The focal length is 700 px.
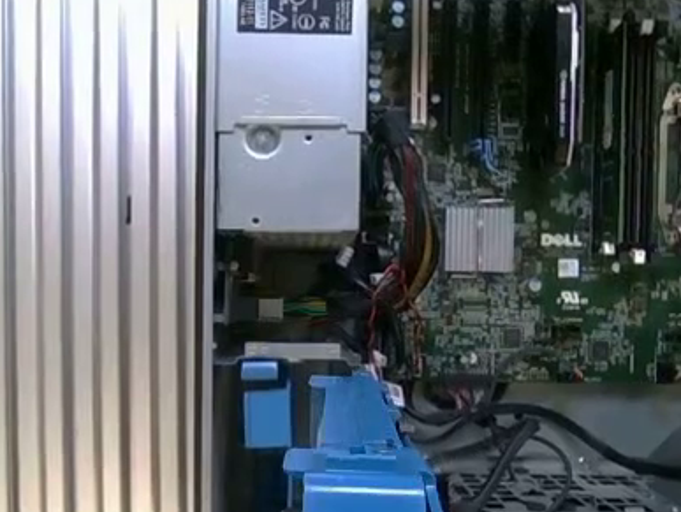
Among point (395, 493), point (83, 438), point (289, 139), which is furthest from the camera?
point (83, 438)

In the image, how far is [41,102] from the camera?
0.465 metres

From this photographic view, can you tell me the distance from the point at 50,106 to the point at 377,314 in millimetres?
262

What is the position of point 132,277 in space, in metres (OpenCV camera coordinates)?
(-0.140, 0.014, 0.462)

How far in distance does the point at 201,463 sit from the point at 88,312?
19.8cm

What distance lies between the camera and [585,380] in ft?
1.488

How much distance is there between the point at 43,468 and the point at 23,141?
0.725ft

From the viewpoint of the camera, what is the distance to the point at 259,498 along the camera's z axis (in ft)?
1.312

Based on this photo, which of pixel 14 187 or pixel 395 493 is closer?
pixel 395 493

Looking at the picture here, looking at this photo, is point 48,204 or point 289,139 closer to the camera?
point 289,139

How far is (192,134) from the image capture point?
0.471 m

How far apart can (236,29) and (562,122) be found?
0.615 feet

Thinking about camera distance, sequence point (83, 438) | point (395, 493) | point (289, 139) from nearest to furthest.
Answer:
point (395, 493) < point (289, 139) < point (83, 438)

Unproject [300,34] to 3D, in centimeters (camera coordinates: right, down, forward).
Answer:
(-1.8, -9.6, 31.4)

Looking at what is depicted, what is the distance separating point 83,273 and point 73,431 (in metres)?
0.108

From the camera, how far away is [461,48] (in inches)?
18.26

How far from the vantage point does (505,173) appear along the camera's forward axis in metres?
0.463

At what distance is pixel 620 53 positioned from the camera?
45.3 cm

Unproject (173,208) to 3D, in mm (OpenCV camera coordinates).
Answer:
(-113, -31, 467)

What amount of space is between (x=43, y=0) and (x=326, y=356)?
0.330m

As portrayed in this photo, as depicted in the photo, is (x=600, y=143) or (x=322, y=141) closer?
(x=322, y=141)

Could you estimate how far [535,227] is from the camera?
1.519 ft

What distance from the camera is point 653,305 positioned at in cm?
46.8
